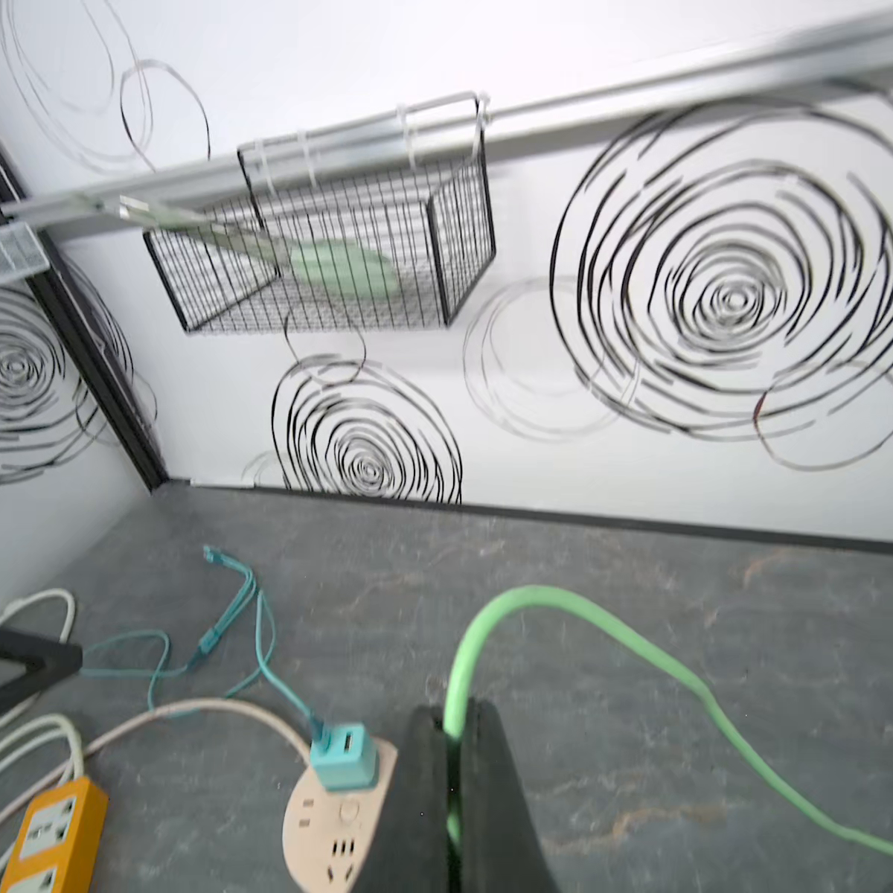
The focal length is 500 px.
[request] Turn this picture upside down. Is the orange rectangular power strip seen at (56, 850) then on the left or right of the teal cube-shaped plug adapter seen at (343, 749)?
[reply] right
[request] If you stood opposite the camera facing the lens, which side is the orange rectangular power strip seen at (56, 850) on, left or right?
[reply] right
